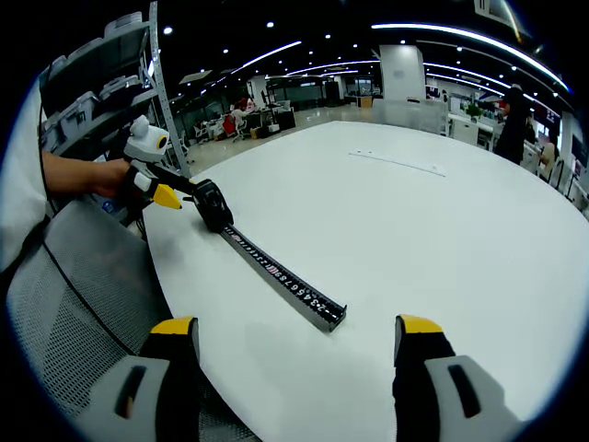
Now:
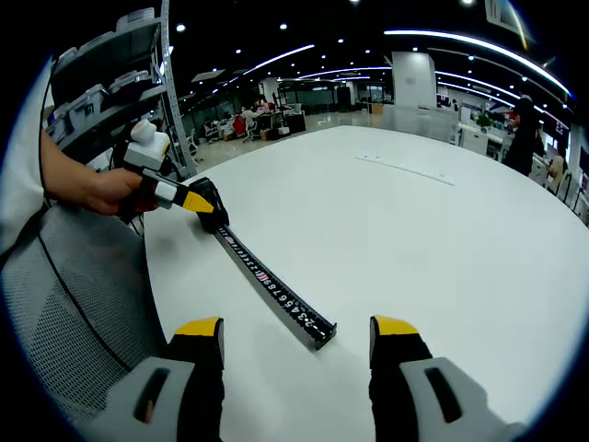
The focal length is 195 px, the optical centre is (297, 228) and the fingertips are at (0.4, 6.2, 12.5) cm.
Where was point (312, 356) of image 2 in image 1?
[325, 338]
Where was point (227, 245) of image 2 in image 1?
[235, 243]
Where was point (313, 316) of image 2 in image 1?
[324, 301]
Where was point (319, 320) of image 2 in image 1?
[330, 305]
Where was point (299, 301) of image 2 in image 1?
[310, 289]
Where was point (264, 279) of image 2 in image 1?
[275, 272]
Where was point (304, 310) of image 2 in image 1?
[315, 297]
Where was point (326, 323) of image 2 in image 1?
[336, 307]
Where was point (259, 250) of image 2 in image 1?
[266, 246]
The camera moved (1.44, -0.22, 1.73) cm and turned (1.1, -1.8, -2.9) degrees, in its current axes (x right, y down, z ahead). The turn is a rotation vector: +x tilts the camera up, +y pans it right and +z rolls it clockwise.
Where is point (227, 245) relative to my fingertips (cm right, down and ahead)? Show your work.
In image 1: (235, 243)
Lens distortion: small
Without the rotation = (235, 243) rotated by (-1.1, 1.8, 2.9) degrees = (241, 244)
Parallax in x = 241 - 227 = 14 px
Pixels from centre = 241 - 297 = -56 px
Depth = (focal length * move right - pixels from centre * move ahead) / parallax = (195 * 1.44 - (-56) * 1.73) / 14 = (280.8 - (-96.88)) / 14 = 377.68 / 14 = 27.0 cm
Right of the camera ~ -10.1 cm
Down from the camera ~ 2.5 cm
Offset = (right, down, depth) - fingertips = (-10.1, 2.5, 27.0) - (0.4, 6.2, 12.5) = (-10.5, -3.7, 14.5) cm
Between the fingers? no
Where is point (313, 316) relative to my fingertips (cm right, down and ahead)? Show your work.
In image 1: (324, 301)
Lens distortion: small
Without the rotation = (324, 301) rotated by (-1.1, 1.8, 2.9) degrees = (327, 307)
Parallax in x = 327 - 313 = 14 px
Pixels from centre = 327 - 297 = 30 px
Depth = (focal length * move right - pixels from centre * move ahead) / parallax = (195 * 1.44 - 30 * 1.73) / 14 = (280.8 - 51.9) / 14 = 228.9 / 14 = 16.4 cm
Right of the camera ~ 1.4 cm
Down from the camera ~ 8.0 cm
Offset = (right, down, depth) - fingertips = (1.4, 8.0, 16.4) - (0.4, 6.2, 12.5) = (1.0, 1.8, 3.9) cm
Between the fingers? no
